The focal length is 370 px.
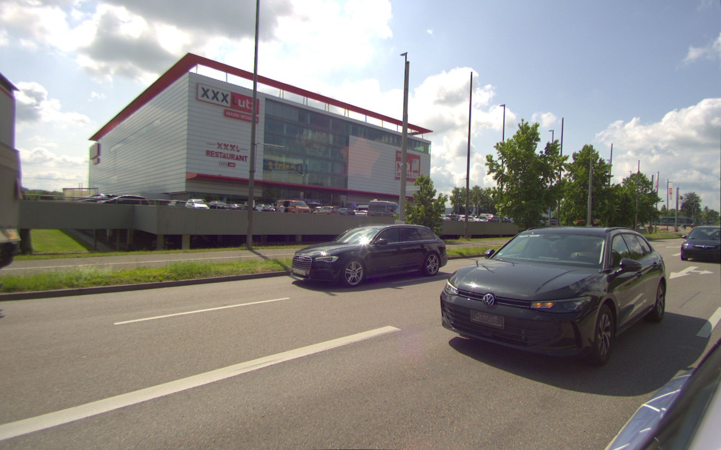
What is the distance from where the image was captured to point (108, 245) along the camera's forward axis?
3181 cm

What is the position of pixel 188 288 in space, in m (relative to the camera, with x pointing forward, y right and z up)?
(8.27, -3.70, -1.46)

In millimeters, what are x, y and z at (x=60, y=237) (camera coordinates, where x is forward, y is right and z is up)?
(35329, -27945, -1581)

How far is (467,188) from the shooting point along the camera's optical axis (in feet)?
83.9

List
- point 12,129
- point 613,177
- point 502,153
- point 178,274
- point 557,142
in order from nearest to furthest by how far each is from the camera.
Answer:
point 12,129 → point 178,274 → point 557,142 → point 502,153 → point 613,177

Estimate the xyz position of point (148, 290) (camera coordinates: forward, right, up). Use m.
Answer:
(7.97, -4.43, -1.45)

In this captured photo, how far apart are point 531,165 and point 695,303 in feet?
89.6

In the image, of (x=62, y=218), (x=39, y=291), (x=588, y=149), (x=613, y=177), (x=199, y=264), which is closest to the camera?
(x=39, y=291)

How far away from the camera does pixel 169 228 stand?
17.7 meters

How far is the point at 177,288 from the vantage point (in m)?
8.27

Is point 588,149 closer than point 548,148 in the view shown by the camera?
No

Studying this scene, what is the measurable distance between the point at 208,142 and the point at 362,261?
70039mm

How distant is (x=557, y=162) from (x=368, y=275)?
1231 inches

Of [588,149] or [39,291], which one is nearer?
[39,291]

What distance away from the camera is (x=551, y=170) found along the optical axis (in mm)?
32409

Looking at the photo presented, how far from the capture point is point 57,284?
7.61m

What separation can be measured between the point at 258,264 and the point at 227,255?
2.82m

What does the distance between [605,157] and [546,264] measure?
46361 mm

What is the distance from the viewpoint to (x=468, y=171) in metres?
25.7

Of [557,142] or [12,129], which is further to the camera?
[557,142]

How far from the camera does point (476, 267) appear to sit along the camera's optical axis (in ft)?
16.2

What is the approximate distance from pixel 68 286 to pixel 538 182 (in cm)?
3286

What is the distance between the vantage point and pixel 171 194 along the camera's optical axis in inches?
2979
